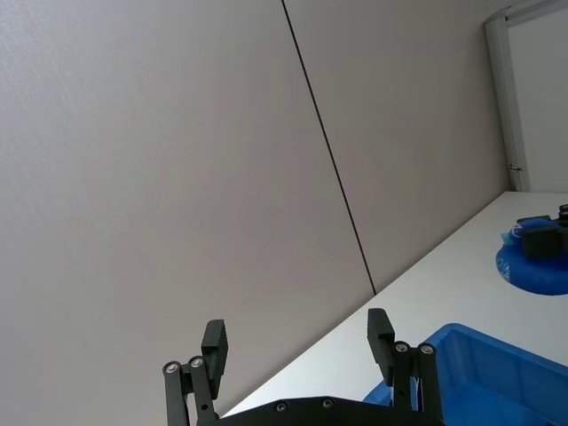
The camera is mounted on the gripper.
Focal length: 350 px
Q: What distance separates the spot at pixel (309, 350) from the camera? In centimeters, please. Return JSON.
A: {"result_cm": 49.6}
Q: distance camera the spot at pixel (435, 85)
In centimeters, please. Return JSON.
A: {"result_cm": 61.2}
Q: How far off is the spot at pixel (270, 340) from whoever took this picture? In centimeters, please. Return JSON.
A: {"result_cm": 47.1}
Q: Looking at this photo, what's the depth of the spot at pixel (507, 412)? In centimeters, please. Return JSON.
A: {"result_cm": 32.7}
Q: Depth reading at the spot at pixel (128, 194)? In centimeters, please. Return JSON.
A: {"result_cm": 36.8}
